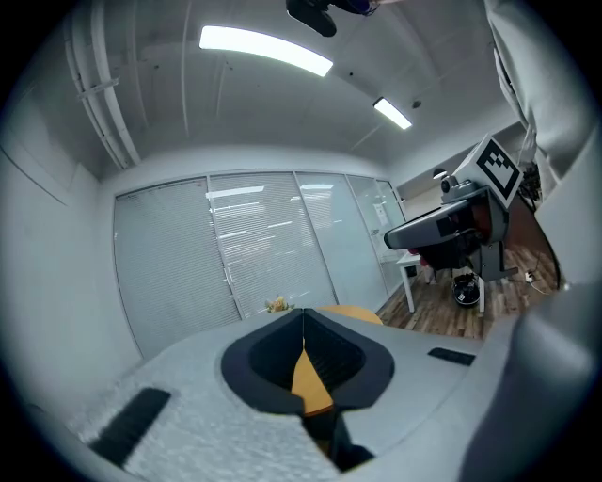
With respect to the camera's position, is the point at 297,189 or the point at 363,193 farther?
the point at 363,193

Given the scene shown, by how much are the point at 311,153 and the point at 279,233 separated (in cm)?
152.9

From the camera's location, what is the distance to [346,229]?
6.721 ft

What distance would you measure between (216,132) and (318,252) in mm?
2093

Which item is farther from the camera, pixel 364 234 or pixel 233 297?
pixel 364 234

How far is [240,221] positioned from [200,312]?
3.081 feet

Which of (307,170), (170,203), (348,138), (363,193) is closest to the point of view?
(170,203)

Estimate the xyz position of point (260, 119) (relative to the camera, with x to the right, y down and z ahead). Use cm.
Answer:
(-65.1, -191.6, 178.9)

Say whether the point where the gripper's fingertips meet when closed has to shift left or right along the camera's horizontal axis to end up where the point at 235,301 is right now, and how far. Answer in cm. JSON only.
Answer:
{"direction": "left", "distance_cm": 61.5}

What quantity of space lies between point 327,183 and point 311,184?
0.322 meters

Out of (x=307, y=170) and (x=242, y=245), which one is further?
(x=307, y=170)

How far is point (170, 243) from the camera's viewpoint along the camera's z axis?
1031mm

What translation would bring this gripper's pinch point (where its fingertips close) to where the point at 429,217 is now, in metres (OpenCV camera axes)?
(0.128, -0.078, 0.011)

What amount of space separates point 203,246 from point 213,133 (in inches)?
59.37

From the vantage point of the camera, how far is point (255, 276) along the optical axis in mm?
1332

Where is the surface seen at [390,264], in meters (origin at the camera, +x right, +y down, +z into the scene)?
(1.675, 0.437, 2.402)

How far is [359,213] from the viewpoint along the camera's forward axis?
230.4 cm

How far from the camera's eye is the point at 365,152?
3060mm

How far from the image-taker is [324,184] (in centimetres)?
206.6

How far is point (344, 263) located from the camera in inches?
73.80

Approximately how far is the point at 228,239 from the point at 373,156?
3976mm

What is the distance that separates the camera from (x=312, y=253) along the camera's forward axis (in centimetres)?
168.6

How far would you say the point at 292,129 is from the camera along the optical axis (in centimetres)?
205.3

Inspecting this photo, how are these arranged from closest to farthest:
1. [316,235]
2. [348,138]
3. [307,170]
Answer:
[316,235], [307,170], [348,138]

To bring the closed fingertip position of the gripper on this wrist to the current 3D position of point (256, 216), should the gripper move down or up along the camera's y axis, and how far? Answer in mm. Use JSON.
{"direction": "up", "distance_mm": 310}

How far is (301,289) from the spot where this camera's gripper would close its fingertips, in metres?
1.481

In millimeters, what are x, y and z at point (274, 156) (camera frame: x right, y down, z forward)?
(-377, -1161, 1780)
